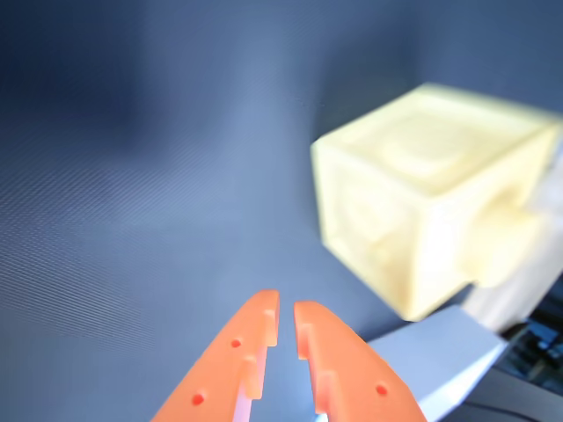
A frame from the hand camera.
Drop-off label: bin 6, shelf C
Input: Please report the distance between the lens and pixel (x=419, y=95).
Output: Around 20.1 cm.
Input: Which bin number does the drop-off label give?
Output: The label gives bin 6.
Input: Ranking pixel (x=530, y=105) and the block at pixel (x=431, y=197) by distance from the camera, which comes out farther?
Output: Pixel (x=530, y=105).
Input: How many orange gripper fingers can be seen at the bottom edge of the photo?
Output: Two fingers
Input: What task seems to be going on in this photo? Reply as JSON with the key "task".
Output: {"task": "moving near a pale yellow block, possibly to pick it up"}
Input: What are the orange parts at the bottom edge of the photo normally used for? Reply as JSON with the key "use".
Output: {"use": "gripping and picking up objects"}
